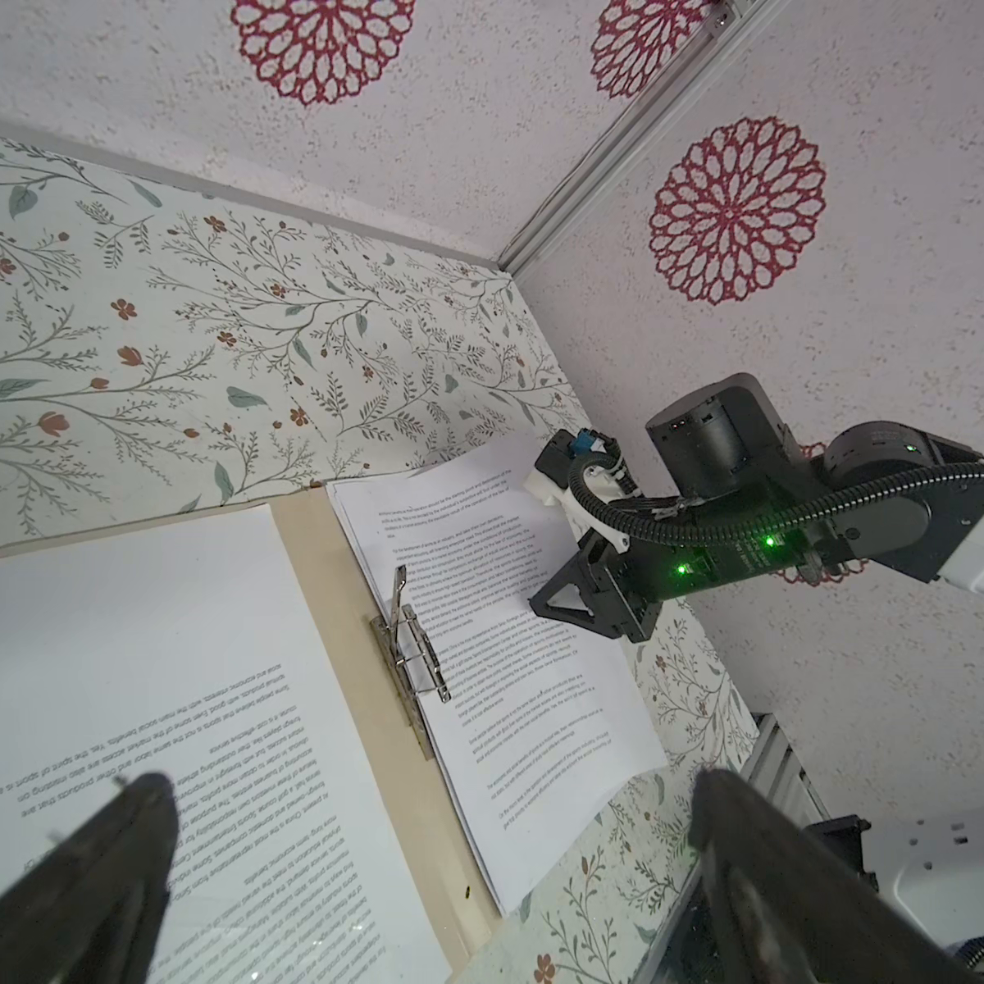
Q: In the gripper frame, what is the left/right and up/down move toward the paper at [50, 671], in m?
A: left 0.195, down 0.113
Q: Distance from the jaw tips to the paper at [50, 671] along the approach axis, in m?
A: 0.150
